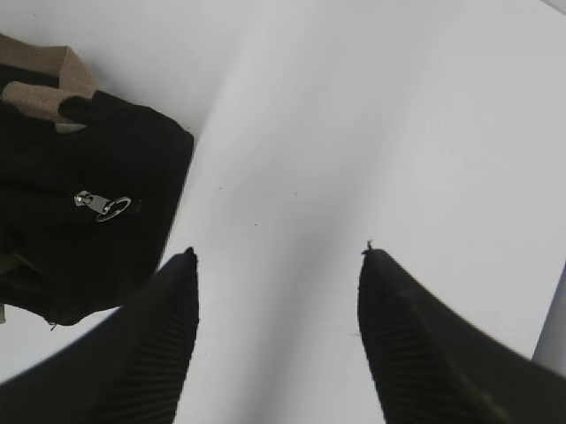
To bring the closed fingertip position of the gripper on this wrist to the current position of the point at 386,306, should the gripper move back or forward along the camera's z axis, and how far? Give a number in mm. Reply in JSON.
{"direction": "back", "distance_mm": 24}

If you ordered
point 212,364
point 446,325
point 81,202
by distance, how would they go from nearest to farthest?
1. point 446,325
2. point 81,202
3. point 212,364

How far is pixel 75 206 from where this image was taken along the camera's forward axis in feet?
1.11

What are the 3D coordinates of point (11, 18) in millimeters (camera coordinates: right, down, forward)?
(-236, -153, 376)

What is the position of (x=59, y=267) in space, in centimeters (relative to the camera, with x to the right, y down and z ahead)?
(-17.6, 5.6, 34.2)

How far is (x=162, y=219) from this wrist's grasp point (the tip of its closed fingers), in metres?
0.27

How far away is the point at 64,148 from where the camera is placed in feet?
1.10

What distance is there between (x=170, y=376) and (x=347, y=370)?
1.167 ft

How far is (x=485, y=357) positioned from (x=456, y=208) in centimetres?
38.6

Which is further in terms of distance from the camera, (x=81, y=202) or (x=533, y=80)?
(x=533, y=80)

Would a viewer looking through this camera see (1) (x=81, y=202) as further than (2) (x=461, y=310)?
No

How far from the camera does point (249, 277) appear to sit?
405 mm

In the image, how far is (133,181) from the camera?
0.35 metres

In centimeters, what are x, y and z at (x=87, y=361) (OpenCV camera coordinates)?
(-3.2, 2.7, 7.0)

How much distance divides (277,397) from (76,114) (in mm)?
302

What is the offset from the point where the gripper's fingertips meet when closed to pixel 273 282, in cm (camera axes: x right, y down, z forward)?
(-0.9, 5.6, 28.7)

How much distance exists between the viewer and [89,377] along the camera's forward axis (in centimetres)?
6.5

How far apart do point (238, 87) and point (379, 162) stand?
0.15 m

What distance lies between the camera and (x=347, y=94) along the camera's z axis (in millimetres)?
419

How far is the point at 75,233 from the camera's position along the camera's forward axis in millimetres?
344

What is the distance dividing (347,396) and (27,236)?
1.021 ft

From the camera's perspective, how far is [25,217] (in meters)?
0.33

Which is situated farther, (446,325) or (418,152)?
(418,152)

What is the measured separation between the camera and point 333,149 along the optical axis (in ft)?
1.37

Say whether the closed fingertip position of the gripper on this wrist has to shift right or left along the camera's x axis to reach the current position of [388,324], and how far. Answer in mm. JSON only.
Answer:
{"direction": "right", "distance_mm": 24}

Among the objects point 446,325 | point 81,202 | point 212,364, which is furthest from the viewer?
point 212,364

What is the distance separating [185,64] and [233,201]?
5.23 inches
